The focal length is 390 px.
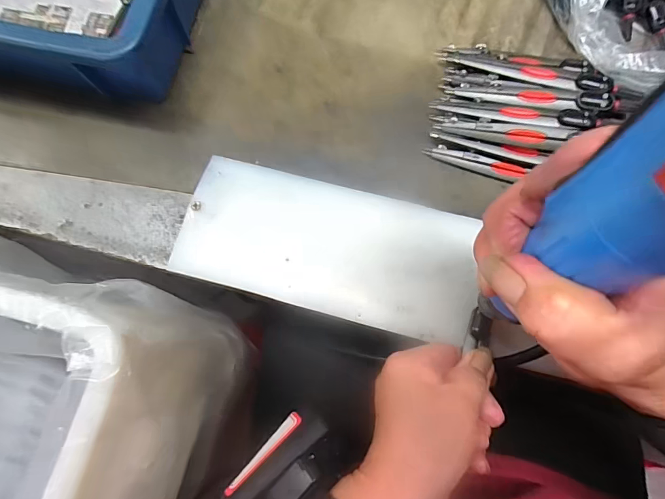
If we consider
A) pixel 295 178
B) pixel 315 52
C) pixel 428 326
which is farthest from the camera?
pixel 315 52

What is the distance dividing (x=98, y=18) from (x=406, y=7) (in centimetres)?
26.6

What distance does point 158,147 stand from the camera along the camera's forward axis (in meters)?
0.30

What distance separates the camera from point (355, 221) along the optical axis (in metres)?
0.28

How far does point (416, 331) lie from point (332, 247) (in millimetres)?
82

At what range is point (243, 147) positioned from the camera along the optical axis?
302 millimetres

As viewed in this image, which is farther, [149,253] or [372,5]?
[372,5]

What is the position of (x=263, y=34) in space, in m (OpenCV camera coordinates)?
(-0.059, -0.185, 0.333)

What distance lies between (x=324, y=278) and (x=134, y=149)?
181 millimetres

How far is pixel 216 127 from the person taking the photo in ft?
1.00

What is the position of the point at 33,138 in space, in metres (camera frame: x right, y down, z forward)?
(-0.237, -0.088, 0.308)

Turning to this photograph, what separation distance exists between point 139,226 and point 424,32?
0.927 ft

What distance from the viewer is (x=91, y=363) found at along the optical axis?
180mm

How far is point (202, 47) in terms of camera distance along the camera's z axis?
12.92 inches

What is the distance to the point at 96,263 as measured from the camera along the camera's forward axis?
376mm

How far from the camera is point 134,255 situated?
285 mm

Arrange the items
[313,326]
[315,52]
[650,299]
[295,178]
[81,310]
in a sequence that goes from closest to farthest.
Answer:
1. [650,299]
2. [81,310]
3. [295,178]
4. [315,52]
5. [313,326]

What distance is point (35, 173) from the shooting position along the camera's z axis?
301mm

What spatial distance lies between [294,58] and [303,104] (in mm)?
47

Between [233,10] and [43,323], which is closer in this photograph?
[43,323]

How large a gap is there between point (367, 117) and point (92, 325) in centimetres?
23.8

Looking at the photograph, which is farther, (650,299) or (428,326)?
(428,326)

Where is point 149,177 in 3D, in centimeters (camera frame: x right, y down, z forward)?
(-14.0, -5.6, 29.7)
